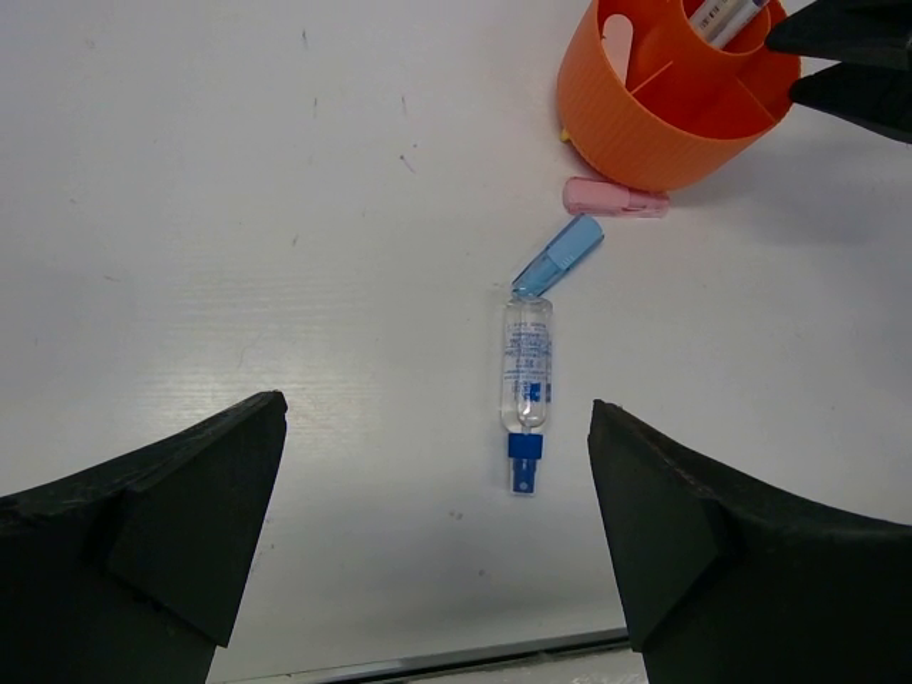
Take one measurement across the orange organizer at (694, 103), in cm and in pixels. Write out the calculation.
Actual size ≈ 15.3 cm
Edges: (557, 95), (787, 95)
Apparent size = 787 - 557 = 230 px
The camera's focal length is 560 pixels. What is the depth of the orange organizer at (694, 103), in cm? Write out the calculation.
Depth = focal length · actual size / apparent size = 560 · 15.3 / 230 = 37.3 cm
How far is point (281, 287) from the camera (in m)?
0.372
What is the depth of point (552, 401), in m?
0.393
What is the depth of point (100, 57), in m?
0.377
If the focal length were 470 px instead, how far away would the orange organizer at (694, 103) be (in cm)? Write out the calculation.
Depth = focal length · actual size / apparent size = 470 · 15.3 / 230 = 31.3 cm
